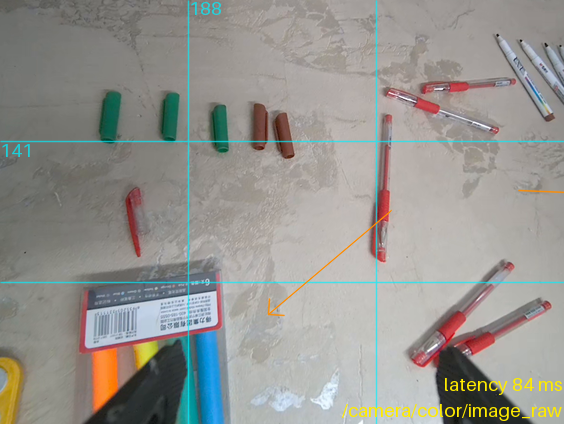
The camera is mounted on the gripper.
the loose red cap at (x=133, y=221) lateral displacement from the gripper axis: left: 5.6 in
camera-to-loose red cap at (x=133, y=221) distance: 10.0 in
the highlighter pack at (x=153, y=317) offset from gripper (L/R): left: 4.4 in
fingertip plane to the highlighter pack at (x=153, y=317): 3.9 in
